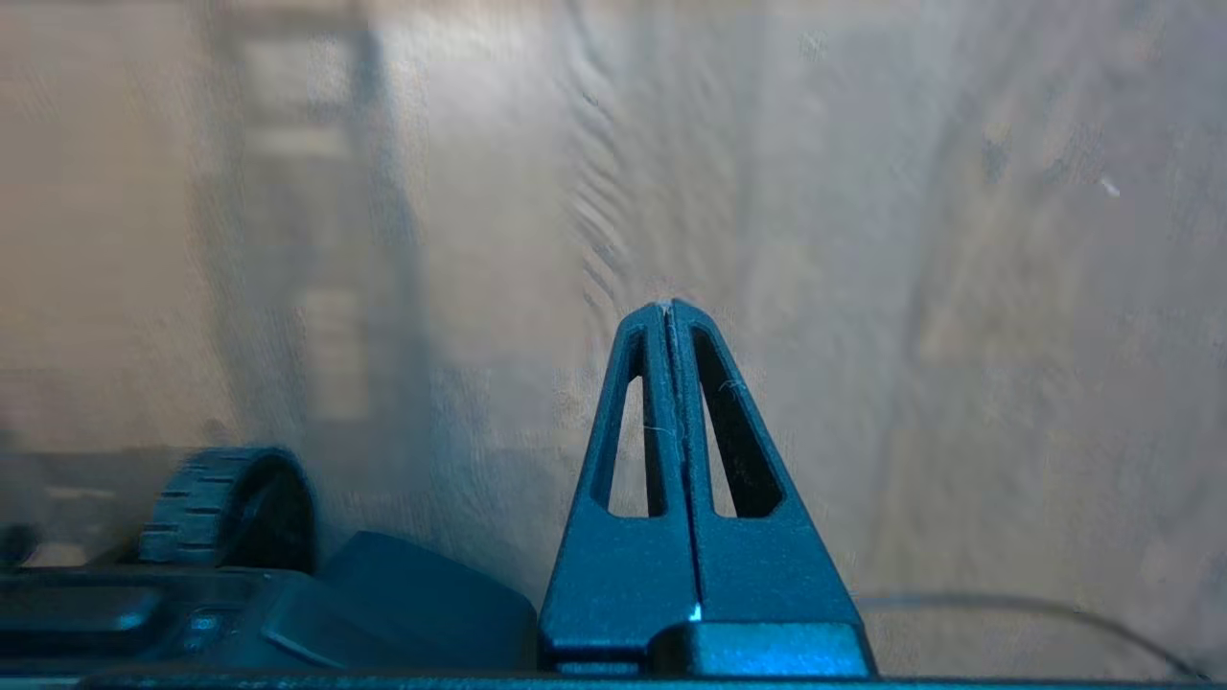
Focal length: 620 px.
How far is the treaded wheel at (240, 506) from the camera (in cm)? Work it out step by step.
Actual size ≈ 11.9 cm
Edges: (157, 502), (312, 511)
Apparent size = sqrt((312 - 157)^2 + (511 - 502)^2) = 155 px
Distance from the camera = focal length * actual size / apparent size = 620 * 11.9 / 155 = 47.6 cm
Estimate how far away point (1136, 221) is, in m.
0.437
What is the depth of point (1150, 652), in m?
0.604
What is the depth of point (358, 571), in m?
0.485
